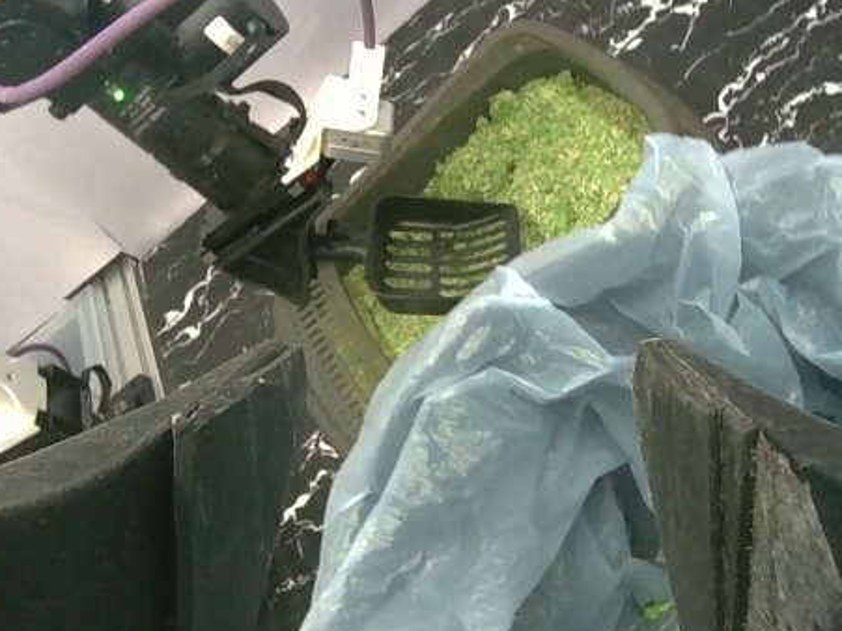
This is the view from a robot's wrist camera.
1. How far in front of the tool tip does the slotted scoop sit along the gripper's pointing direction, ignoring sideways offset in centimeters? Digits only.
28.1
2. sideways offset the slotted scoop vs gripper
Give it in centimeters. Digits only. Count left as positive.
2.7
